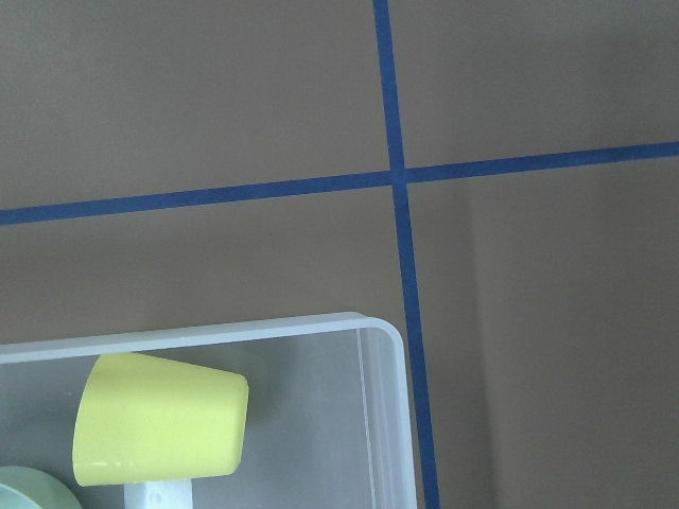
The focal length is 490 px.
When the point at 563,467 and the cup at 158,433 are compared by camera distance, the farther is the point at 563,467.
The 3D distance between the cup at 158,433 and the point at 163,45 comes to 243 mm.
From the lens, the bowl at 18,491 is about 300 mm away.
The depth of the point at 163,45 is 325 mm.
The point at 62,300 sits 325 mm from the camera.
The image puts the point at 10,133 at a depth of 323 mm.
Along the camera's viewing axis, the point at 358,56 is 327 mm out.
